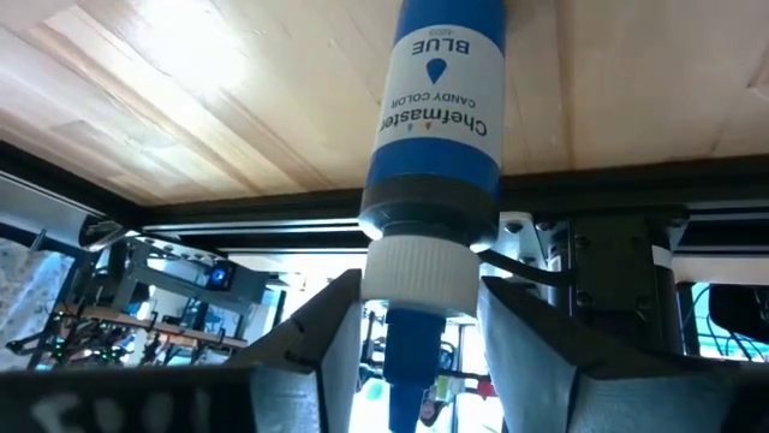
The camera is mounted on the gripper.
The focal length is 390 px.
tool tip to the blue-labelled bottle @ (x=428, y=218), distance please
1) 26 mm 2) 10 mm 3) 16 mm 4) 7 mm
1
